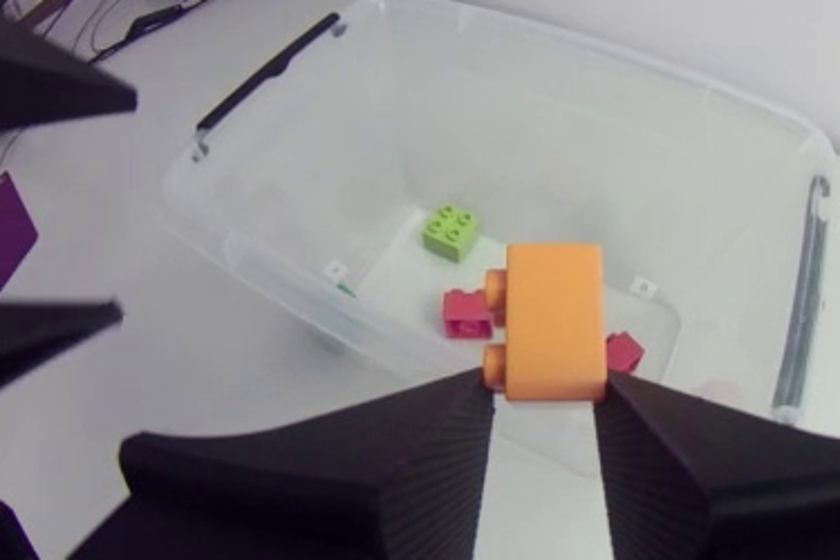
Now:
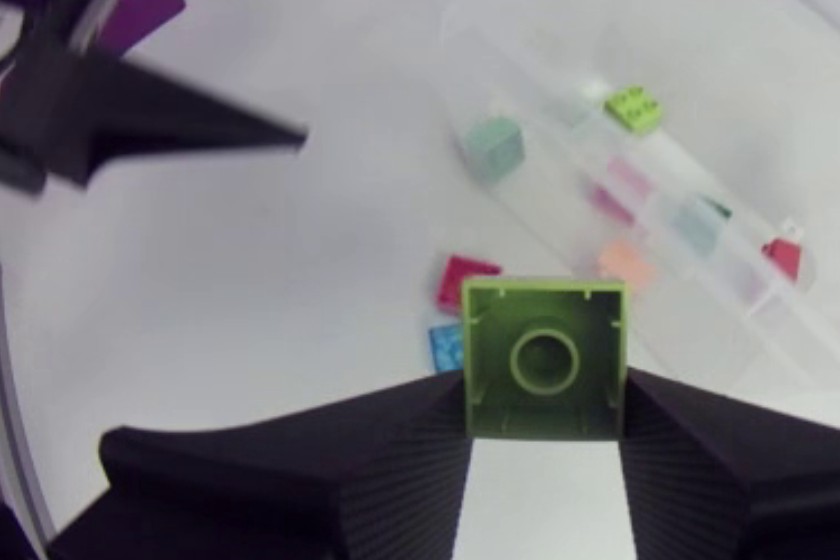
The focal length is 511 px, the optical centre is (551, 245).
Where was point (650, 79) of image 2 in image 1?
[456, 194]
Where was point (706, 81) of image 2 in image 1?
[510, 180]
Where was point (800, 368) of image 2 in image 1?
hidden
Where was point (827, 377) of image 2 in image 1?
hidden
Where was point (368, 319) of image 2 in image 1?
hidden
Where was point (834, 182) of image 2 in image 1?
[661, 230]
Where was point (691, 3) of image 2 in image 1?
[469, 113]
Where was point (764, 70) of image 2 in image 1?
[557, 153]
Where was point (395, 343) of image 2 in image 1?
hidden
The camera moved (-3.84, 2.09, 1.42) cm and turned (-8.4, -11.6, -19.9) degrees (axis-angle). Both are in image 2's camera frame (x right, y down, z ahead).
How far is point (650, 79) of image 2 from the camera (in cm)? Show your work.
Match in image 1: (456, 194)
Lens distortion: too large to triangulate
Depth ≈ 34.9 cm
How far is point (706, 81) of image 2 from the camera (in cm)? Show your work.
Match in image 1: (510, 180)
Lens distortion: too large to triangulate
Depth ≈ 31.4 cm
